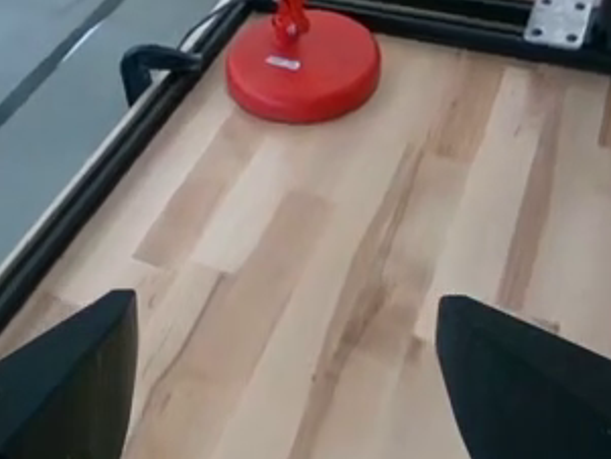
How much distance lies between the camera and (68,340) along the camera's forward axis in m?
0.083

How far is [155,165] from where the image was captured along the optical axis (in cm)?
56.8

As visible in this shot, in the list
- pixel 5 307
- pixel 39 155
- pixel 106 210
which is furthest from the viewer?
pixel 39 155

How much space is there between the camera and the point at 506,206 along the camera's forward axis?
530 mm

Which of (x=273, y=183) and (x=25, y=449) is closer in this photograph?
(x=25, y=449)

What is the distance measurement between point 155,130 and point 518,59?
34.8 cm

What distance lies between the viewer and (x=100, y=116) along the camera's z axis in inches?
73.57

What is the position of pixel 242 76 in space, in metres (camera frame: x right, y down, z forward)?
(-0.060, -0.143, 0.604)

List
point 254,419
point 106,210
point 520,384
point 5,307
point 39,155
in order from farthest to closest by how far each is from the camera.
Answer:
point 39,155 → point 106,210 → point 5,307 → point 254,419 → point 520,384

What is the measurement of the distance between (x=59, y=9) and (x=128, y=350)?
8.038ft

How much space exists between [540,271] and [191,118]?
1.062 feet

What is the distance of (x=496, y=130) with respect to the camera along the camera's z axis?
22.94 inches

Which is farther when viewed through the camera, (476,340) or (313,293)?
(313,293)

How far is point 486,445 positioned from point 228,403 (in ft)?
1.164

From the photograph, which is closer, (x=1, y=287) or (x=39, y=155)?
(x=1, y=287)

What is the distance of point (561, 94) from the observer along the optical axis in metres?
0.609

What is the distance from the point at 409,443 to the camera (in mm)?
414

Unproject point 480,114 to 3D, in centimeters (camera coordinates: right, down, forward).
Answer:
(15.1, -10.2, 59.6)

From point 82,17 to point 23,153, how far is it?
2.204 feet

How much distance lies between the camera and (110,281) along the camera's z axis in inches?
19.37

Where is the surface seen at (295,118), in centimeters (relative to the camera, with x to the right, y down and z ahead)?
(-1.1, -10.0, 59.1)

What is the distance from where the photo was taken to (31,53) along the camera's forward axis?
2.087 meters

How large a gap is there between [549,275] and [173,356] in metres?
0.272
